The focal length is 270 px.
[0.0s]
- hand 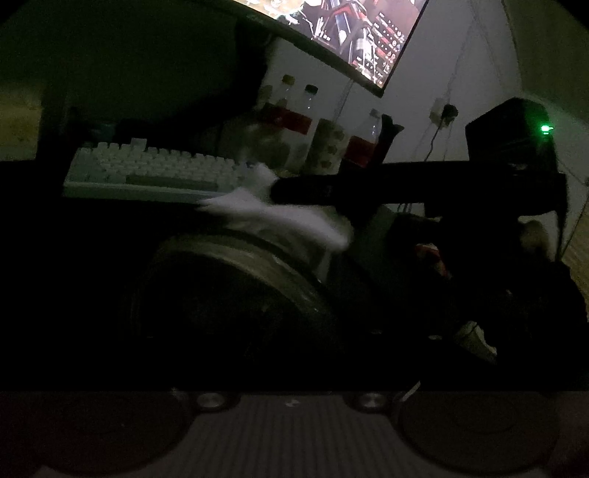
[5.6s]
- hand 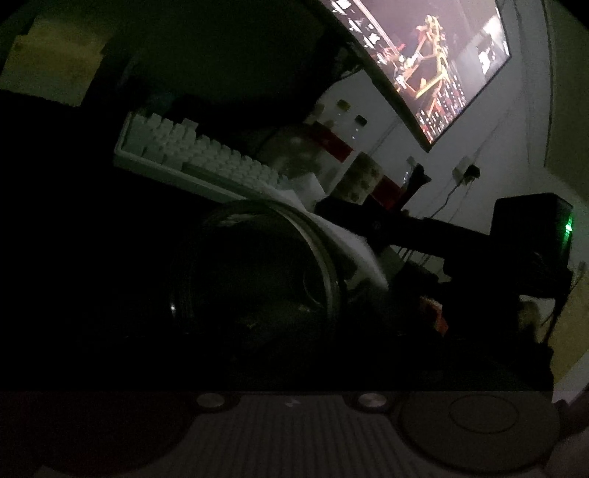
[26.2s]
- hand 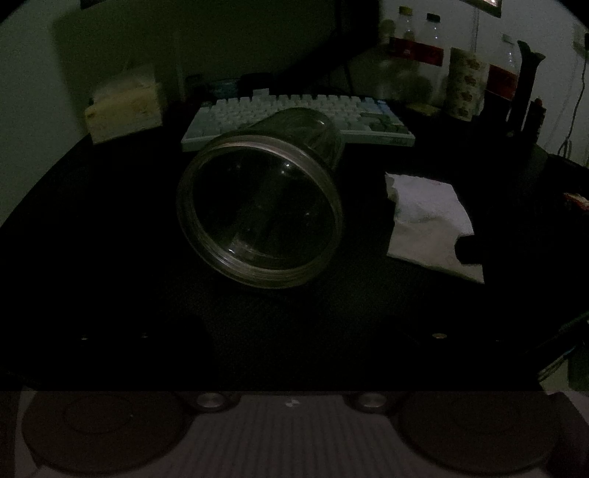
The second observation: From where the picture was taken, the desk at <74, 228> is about 5 in away.
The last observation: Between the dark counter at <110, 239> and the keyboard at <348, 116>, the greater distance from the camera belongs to the keyboard.
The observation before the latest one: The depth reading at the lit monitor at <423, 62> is 12 in.
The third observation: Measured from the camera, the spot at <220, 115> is 14 in away.
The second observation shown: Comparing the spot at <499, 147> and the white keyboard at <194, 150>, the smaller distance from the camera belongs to the white keyboard at <194, 150>.
